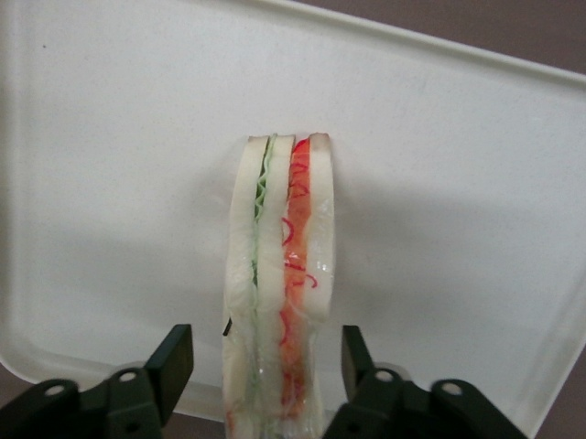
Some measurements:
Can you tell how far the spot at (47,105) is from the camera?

Depth: 201 mm.

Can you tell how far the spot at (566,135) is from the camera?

Depth: 195 mm.

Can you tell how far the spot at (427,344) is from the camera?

Depth: 235 mm.

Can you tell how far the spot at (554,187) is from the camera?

Depth: 204 mm.

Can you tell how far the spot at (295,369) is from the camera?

Depth: 157 mm.

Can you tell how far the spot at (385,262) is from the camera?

Depth: 220 mm.

